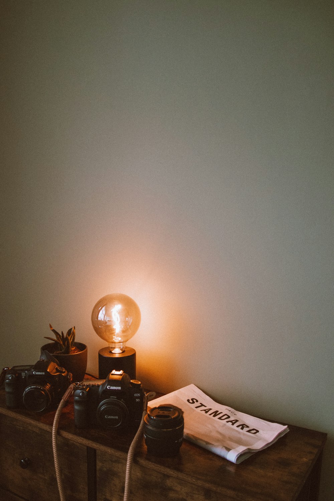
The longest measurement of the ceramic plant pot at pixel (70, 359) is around 116 mm.
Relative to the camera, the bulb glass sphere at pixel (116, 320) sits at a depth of 1202 mm.
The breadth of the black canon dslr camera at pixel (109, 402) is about 145 mm.
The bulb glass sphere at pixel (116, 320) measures 118 mm across.
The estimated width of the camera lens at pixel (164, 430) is 75 mm.
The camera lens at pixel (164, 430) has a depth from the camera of 949 mm.
